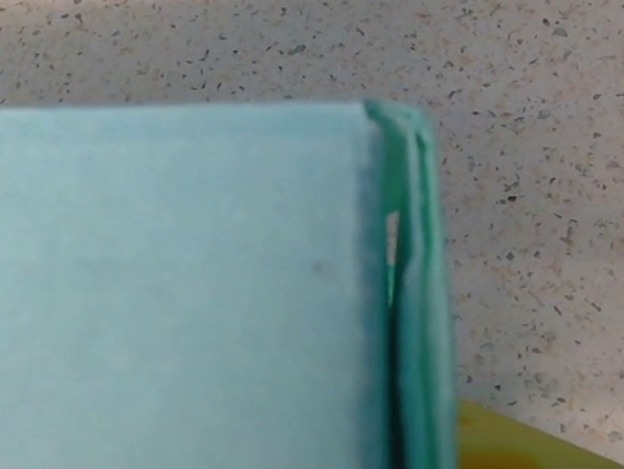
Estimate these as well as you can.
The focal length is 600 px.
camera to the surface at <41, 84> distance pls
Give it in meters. Depth: 0.260 m.
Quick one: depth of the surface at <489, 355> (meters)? Depth: 0.185 m.
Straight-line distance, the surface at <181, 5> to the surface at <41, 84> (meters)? Around 0.068 m.
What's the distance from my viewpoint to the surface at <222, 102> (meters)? Maybe 0.236 m.
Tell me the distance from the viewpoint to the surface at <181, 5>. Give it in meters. Maybe 0.256 m.
